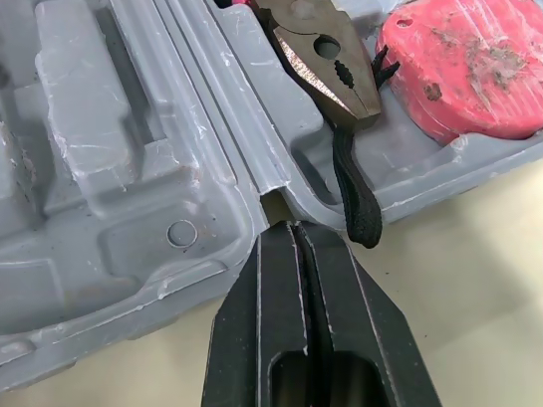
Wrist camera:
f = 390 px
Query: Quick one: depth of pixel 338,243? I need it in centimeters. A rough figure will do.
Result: Pixel 338,243 sits about 9cm away.
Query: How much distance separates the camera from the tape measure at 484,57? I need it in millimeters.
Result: Estimated at 126mm.
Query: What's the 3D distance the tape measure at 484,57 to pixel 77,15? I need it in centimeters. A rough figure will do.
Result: 13cm
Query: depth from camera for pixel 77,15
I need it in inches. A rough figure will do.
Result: I'd estimate 5in.
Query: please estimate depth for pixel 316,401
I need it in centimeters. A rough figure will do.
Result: 6cm from the camera.
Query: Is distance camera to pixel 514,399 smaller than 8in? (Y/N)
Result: Y
